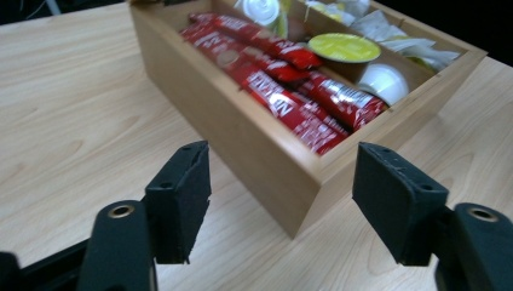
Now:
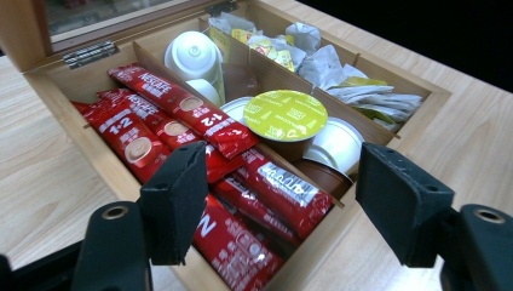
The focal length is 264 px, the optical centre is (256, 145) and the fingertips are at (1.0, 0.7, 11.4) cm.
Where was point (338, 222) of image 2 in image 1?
[387, 120]
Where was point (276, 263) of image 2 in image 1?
[339, 140]
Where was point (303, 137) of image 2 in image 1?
[361, 60]
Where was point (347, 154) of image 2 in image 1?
[391, 93]
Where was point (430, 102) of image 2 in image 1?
[467, 57]
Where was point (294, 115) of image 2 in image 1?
[352, 47]
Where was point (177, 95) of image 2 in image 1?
[253, 29]
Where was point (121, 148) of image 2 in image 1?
[213, 56]
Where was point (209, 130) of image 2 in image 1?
[284, 50]
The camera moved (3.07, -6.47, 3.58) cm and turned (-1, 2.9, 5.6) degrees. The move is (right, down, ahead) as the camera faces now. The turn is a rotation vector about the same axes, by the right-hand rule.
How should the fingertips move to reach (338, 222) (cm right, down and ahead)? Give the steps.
In image 1: (387, 120)
Lens distortion: small
Without the rotation = (387, 120) rotated by (1, -2.9, -5.6) degrees = (368, 104)
Parallax in y = 104 - 222 = -118 px
Pixels from centre = 104 - 145 = -41 px
Depth = (focal length * move down - pixels from centre * move ahead) / parallax = (264 * (-6.47) - (-41) * 3.58) / (-118) = (-1708.08 - (-146.78)) / (-118) = -1561.3 / (-118) = 13.2 cm
Right of the camera = (x - centre x) * depth / focal length = (338 - 256) * 13.2 / 264 = 4.1 cm
Down from the camera = (y - centre y) * depth / focal length = (222 - 145) * 13.2 / 264 = 3.9 cm
From the fingertips = (right, down, depth) - fingertips = (4.1, 3.9, 13.2) - (1.0, 0.7, 11.4) = (3.1, 3.2, 1.8) cm
Is that point where the fingertips would close? no
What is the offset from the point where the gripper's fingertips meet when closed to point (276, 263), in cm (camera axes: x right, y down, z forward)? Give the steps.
In image 1: (339, 140)
Lens distortion: small
Without the rotation = (339, 140) rotated by (1, -2.9, -5.6) degrees = (324, 128)
Parallax in y = 128 - 263 = -135 px
Pixels from centre = 128 - 145 = -17 px
Depth = (focal length * move down - pixels from centre * move ahead) / parallax = (264 * (-6.47) - (-17) * 3.58) / (-135) = (-1708.08 - (-60.86)) / (-135) = -1647.22 / (-135) = 12.2 cm
Right of the camera = (x - centre x) * depth / focal length = (276 - 256) * 12.2 / 264 = 0.9 cm
Down from the camera = (y - centre y) * depth / focal length = (263 - 145) * 12.2 / 264 = 5.5 cm
From the fingertips = (right, down, depth) - fingertips = (0.9, 5.5, 12.2) - (1.0, 0.7, 11.4) = (-0.1, 4.8, 0.8) cm
Is that point where the fingertips would close? no
